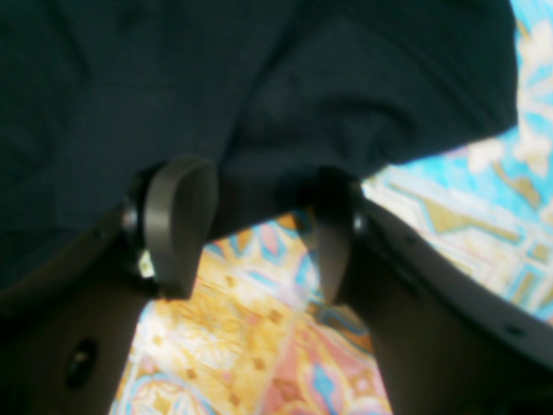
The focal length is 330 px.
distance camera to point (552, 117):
0.140 meters
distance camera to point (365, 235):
0.088 meters
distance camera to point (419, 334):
0.071 meters
